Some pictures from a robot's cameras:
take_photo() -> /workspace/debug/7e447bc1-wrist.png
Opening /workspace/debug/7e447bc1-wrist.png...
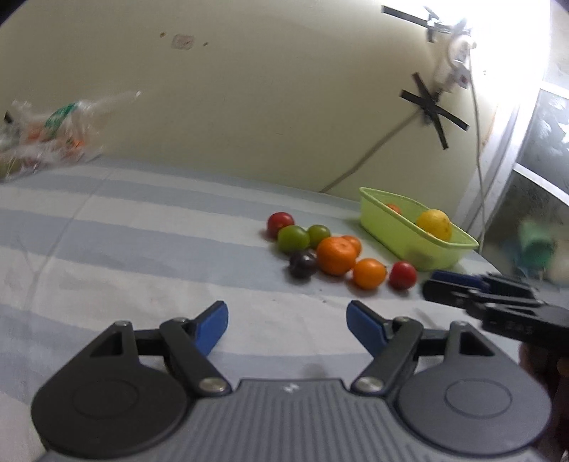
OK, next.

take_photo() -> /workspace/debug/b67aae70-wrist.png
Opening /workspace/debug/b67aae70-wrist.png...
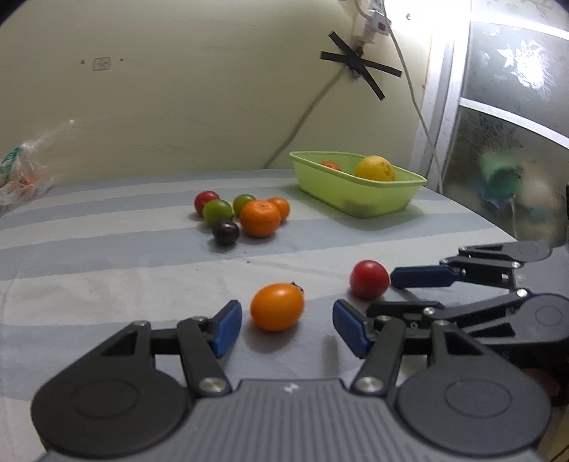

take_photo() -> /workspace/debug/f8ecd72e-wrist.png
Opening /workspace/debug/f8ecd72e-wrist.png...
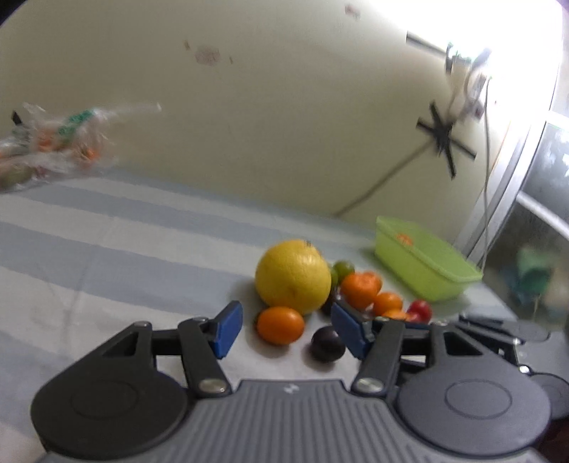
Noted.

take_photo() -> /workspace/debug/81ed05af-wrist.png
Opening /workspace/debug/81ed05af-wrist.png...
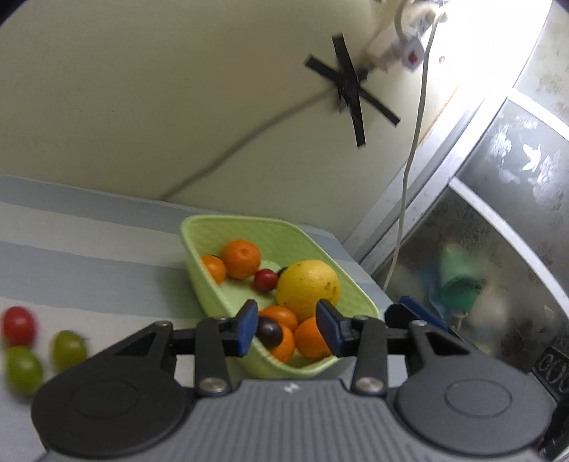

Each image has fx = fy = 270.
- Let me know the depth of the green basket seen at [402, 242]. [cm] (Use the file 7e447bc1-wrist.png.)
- Approximately 32.8cm.
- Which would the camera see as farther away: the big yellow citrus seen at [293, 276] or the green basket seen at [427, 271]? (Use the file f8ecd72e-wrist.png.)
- The green basket is deeper.
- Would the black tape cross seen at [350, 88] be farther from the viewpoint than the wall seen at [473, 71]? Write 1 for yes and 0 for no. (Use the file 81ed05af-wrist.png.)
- 0
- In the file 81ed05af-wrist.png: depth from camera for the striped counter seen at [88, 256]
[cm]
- About 19.2cm.
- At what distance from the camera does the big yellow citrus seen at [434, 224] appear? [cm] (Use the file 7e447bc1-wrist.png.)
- 36.0cm, roughly.
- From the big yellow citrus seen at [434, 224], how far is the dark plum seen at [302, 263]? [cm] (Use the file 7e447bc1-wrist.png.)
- Approximately 25.0cm.
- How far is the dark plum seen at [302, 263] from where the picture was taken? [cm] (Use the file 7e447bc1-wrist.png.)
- It's 22.9cm away.
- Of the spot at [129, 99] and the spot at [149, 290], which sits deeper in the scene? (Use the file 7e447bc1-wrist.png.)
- I'd go with the spot at [129, 99].
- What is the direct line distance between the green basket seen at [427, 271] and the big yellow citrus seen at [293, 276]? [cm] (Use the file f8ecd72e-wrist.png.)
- Looks like 21.6cm.
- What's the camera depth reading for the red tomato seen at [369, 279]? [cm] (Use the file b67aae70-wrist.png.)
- Close to 18.8cm.
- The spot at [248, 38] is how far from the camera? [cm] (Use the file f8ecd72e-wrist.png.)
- Depth: 32.7cm.
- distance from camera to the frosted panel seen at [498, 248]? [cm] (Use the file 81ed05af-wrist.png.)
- I'd say 42.3cm.
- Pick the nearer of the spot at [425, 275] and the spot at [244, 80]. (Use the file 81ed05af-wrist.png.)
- That would be the spot at [244, 80].
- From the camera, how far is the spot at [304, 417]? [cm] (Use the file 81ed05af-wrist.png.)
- Estimated at 4.7cm.
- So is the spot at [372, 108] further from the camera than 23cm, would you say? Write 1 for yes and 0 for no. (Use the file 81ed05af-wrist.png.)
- 1
